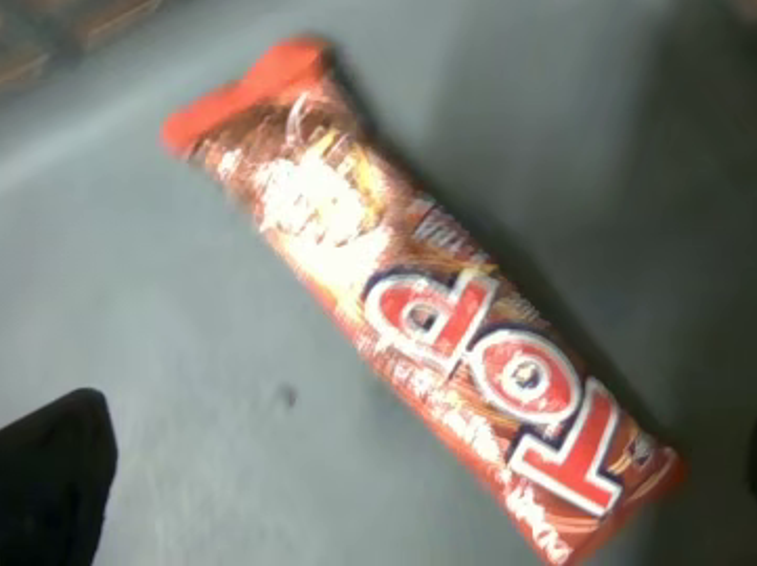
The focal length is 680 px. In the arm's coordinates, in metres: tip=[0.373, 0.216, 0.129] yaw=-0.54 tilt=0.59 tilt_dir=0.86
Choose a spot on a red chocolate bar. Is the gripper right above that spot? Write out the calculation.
Red chocolate bar: at (424, 334)
Spot straight below the gripper: (383, 351)
Offset right in the picture ~ 0.011 m
Offset up in the picture ~ 0.004 m
Picture right, in the arm's axes = (cos(yaw), sin(yaw)) = (cos(-0.54), sin(-0.54)) = (0.858, -0.514)
Picture up, in the arm's axes = (-sin(yaw), cos(yaw)) = (0.514, 0.858)
Move = offset right * picture right + offset up * picture up = 0.011 * (0.858, -0.514) + 0.004 * (0.514, 0.858) = (0.011, -0.002) m
Goal = tip + move = (0.373, 0.216) + (0.011, -0.002) = (0.384, 0.214) m
Distance to move = sqrt(0.011**2 + (-0.002)**2) = 0.011 m
Lined up (within 0.02 m)? 0.011 < 0.02, so yes
